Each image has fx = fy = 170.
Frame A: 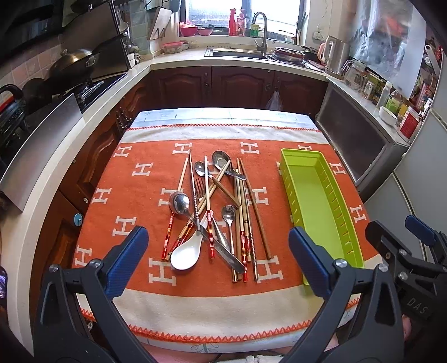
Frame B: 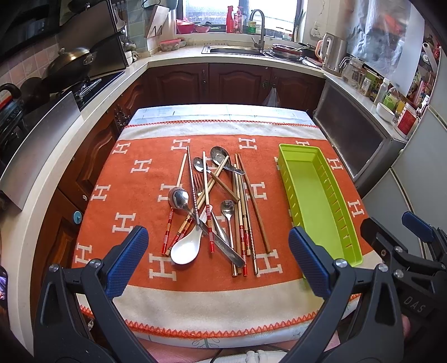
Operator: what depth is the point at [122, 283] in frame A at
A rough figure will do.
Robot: 7 centimetres
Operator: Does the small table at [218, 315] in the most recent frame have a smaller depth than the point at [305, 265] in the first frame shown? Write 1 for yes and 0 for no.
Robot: 0
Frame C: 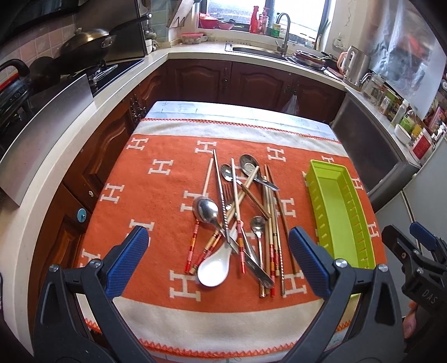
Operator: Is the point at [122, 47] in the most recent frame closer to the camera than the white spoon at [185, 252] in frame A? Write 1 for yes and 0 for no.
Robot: 0
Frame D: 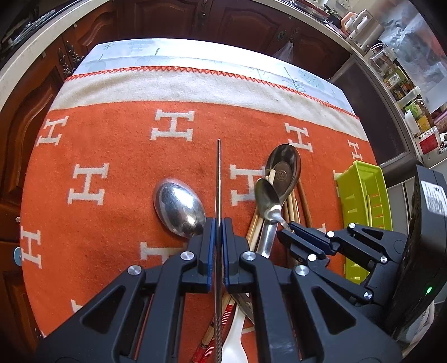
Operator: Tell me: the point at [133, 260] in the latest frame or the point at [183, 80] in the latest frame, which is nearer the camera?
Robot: the point at [133, 260] in the latest frame
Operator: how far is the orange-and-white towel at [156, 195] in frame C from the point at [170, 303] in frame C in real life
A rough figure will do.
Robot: 20 centimetres
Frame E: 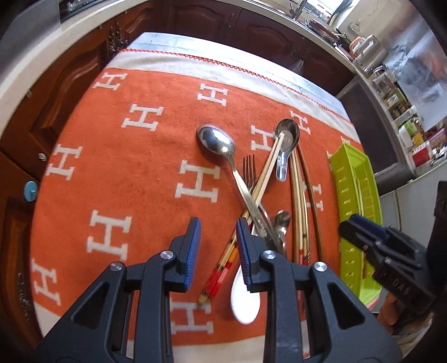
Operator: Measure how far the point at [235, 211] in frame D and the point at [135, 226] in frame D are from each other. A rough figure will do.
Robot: 10 centimetres
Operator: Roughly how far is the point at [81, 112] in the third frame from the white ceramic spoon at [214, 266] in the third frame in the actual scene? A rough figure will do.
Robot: 48 centimetres
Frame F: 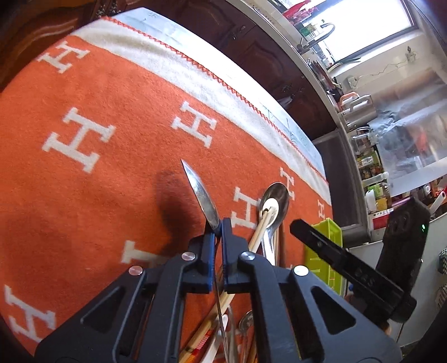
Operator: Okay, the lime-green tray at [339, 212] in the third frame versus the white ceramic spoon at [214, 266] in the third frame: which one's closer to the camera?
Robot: the white ceramic spoon
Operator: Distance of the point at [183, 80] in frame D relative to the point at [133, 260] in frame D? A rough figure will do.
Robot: 23 centimetres
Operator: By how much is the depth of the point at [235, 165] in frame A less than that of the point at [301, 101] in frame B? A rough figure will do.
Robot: 58 centimetres
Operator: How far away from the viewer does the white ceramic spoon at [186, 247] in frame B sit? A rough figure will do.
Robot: 26 centimetres
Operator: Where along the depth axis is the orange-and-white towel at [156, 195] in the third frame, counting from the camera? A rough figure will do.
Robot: 31 centimetres
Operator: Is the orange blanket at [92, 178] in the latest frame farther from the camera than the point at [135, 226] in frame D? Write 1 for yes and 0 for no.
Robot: 0
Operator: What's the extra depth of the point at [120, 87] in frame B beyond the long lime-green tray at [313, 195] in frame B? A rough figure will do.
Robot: 19 centimetres
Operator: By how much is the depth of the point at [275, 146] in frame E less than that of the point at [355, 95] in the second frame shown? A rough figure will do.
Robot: 37 centimetres
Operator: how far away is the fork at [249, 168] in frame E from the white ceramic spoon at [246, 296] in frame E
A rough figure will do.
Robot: 15 centimetres
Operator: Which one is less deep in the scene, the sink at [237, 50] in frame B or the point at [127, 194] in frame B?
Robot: the point at [127, 194] in frame B
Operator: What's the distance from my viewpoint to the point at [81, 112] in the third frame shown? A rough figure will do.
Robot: 32 centimetres
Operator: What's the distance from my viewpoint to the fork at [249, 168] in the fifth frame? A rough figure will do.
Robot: 22 centimetres
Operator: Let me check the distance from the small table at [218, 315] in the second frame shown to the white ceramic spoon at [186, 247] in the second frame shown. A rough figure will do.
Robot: 13 centimetres
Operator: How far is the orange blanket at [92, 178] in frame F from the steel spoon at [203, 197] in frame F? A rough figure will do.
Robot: 7 centimetres
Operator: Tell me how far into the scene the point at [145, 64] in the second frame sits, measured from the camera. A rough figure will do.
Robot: 72 centimetres
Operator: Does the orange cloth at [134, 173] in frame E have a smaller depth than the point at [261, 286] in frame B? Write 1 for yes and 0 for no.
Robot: 1
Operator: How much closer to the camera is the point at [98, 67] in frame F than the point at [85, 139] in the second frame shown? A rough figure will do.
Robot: 28 centimetres
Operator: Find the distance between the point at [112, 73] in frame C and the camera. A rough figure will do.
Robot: 50 centimetres
